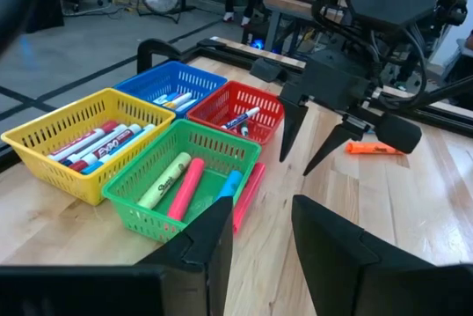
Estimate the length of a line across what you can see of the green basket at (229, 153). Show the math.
Actual span ≈ 15.7 cm
Edges: (128, 228), (235, 136)
Span in pixels = √((235 - 128)² + (228 - 136)²) = 141 px
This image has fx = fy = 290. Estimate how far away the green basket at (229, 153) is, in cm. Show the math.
Depth = focal length · actual span / span in pixels = 290 · 15.7 / 141 = 32.3 cm
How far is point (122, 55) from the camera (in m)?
2.905
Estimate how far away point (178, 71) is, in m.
0.510
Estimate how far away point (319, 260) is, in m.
0.081
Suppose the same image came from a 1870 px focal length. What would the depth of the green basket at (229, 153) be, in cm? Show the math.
Depth = focal length · actual span / span in pixels = 1870 · 15.7 / 141 = 208.2 cm
